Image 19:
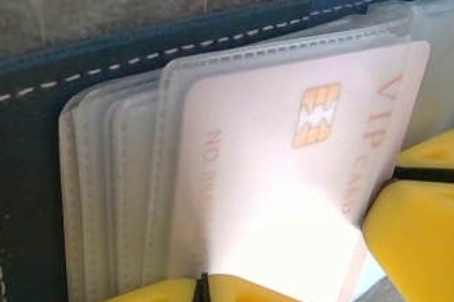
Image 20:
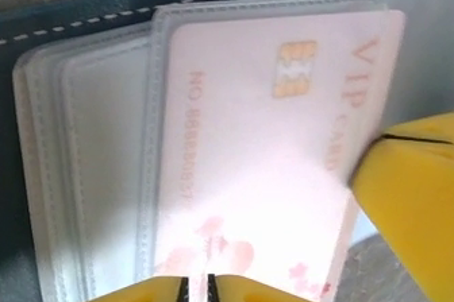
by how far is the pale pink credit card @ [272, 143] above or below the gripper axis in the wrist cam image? 0.016 metres up
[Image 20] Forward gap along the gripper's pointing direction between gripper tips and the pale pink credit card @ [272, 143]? ~0.027 metres
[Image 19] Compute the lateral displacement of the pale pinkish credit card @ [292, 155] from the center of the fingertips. 0.016 metres right
